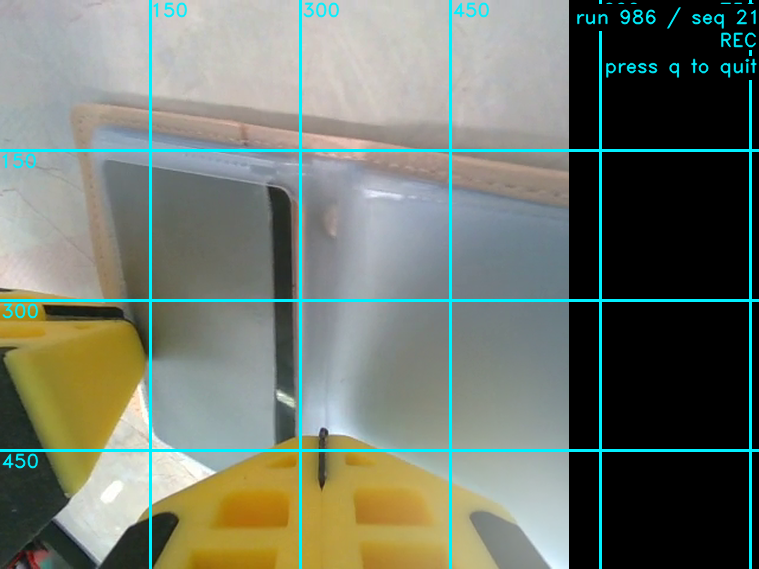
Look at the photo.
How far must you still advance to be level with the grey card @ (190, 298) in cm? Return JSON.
{"result_cm": 4.2}
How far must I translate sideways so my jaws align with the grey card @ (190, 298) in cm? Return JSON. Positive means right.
{"right_cm": -3.5}
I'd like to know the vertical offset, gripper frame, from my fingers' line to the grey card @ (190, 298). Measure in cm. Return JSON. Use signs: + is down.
{"down_cm": -1.5}
